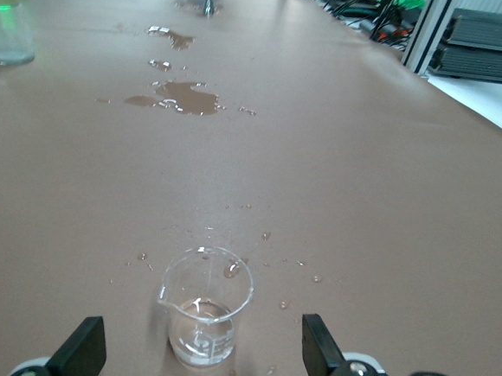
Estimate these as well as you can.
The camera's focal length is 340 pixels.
Operator: Reading the photo as a north-up map, which of the brown spill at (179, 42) or the cup would you reach first when walking in from its southern edge?
Robot: The cup
Operator: If the photo were rotated 90 degrees clockwise, which would be further right: the cup or the brown spill?
Robot: The brown spill
